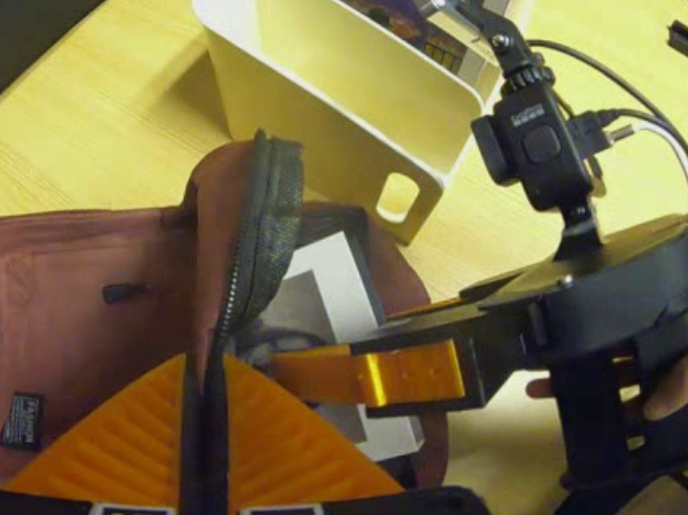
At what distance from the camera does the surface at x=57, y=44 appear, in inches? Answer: Its depth is about 20 in.
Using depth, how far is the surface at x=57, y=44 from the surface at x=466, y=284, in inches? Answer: My estimate is 22 in.
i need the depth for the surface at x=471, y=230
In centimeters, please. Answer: It's about 49 cm away.
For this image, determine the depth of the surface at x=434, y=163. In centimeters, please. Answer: About 48 cm from the camera.
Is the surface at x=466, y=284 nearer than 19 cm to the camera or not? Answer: No
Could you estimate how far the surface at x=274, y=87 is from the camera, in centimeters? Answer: About 36 cm.
